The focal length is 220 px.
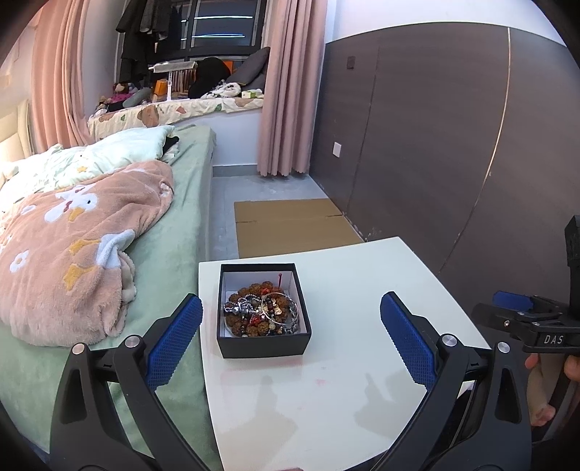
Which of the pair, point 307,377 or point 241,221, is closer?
point 307,377

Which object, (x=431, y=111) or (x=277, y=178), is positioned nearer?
(x=431, y=111)

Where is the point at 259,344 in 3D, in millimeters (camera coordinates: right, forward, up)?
(-33, 226, -126)

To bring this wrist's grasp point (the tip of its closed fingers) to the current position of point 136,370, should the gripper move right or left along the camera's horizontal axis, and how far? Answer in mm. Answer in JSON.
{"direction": "left", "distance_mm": 49}

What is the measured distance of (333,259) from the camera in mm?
421

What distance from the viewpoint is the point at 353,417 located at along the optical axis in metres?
0.19

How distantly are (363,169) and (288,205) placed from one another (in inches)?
21.85

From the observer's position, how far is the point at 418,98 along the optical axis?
701 millimetres

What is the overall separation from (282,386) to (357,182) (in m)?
1.21

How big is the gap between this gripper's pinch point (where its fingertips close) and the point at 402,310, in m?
0.07

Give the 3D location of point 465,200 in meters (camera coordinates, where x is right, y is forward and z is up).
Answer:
(0.610, 0.588, 0.109)

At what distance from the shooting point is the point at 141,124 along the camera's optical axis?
1.30 m

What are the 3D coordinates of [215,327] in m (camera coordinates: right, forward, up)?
(-0.103, 0.277, -0.132)

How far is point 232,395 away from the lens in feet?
0.66

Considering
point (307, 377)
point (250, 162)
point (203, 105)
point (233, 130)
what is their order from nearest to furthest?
point (307, 377) → point (203, 105) → point (233, 130) → point (250, 162)

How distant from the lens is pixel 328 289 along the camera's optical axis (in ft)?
1.18

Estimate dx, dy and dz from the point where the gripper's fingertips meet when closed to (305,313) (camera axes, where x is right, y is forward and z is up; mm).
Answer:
(19, 124, -63)

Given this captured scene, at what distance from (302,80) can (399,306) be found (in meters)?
1.76

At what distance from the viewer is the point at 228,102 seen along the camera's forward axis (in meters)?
1.45

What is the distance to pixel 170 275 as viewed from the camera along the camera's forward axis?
34.5 centimetres

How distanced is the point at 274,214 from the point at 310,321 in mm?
1102

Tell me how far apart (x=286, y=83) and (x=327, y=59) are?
414mm

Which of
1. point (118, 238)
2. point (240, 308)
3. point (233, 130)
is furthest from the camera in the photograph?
point (233, 130)

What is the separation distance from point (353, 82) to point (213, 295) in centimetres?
140.1

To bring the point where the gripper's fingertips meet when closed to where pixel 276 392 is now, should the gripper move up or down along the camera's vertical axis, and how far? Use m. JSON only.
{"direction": "down", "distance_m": 0.156}

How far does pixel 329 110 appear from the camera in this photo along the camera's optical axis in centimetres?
145.9

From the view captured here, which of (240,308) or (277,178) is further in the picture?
(277,178)
